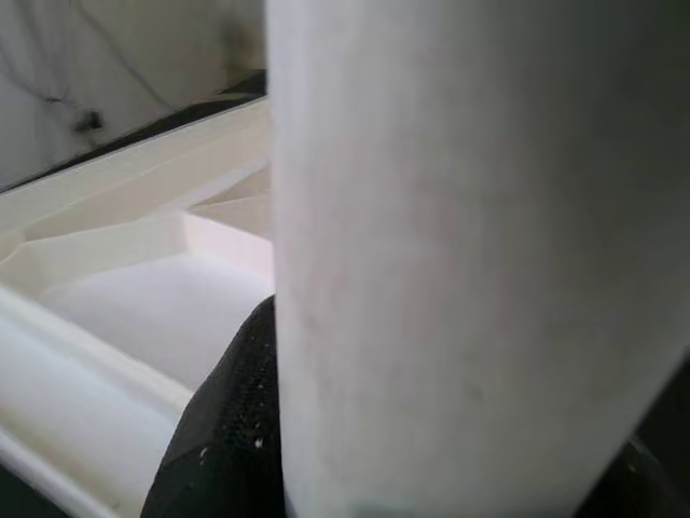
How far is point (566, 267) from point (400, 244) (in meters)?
0.018

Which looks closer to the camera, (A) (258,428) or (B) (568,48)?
(B) (568,48)

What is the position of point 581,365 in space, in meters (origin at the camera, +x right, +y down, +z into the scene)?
(0.029, 0.013, 0.052)

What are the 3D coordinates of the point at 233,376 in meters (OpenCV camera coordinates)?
(-0.017, 0.018, 0.067)

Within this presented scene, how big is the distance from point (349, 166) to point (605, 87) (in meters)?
0.026

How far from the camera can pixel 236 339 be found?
0.074 metres

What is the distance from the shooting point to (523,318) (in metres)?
0.049

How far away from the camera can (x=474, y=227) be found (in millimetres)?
46

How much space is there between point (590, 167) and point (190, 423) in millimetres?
61

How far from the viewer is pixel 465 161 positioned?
4.5cm

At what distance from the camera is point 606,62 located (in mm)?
39

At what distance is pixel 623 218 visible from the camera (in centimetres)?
4.5

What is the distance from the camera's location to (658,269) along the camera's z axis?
0.048 m

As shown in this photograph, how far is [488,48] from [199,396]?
0.196ft

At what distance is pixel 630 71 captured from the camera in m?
0.040

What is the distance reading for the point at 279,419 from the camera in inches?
2.46

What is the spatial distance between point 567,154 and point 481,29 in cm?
1.4

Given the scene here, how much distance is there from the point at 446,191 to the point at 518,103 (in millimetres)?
11

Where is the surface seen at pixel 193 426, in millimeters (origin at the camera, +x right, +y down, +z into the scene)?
(-21, 24, 62)
